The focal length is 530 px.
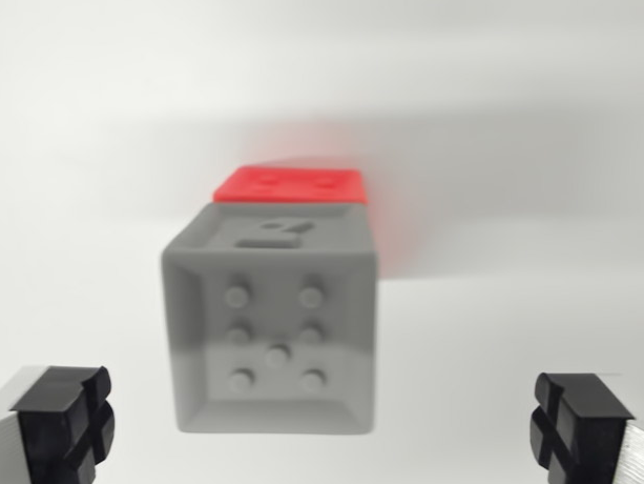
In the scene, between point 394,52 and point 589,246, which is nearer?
point 394,52

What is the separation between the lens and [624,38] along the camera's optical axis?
215 millimetres

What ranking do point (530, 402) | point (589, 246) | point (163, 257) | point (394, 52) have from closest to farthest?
point (163, 257) → point (394, 52) → point (589, 246) → point (530, 402)

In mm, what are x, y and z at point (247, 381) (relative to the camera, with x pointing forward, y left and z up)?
(147, 20, -38)

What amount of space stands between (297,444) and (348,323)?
6.22 inches

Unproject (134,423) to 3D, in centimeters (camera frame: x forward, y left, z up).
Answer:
(27.4, 9.5, -9.2)

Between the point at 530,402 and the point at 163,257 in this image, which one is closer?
the point at 163,257

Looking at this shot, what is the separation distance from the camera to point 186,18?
0.717 ft

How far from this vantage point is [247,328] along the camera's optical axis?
144mm

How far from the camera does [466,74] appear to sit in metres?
0.221

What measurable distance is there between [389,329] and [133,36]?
0.170 meters

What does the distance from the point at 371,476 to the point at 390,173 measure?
0.524 feet

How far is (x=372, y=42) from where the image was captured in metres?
0.219

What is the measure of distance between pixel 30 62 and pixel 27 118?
0.076 feet

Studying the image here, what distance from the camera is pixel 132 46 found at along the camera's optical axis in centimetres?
22.2

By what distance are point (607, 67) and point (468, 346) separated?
13.6 centimetres

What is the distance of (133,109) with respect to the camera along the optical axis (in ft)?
0.753

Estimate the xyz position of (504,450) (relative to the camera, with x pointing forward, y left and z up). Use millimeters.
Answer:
(272, -94, -107)

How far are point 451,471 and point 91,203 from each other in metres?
0.221

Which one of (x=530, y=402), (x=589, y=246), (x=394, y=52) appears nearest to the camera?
(x=394, y=52)

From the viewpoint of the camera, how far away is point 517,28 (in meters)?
0.216

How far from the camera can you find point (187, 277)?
13.8 cm
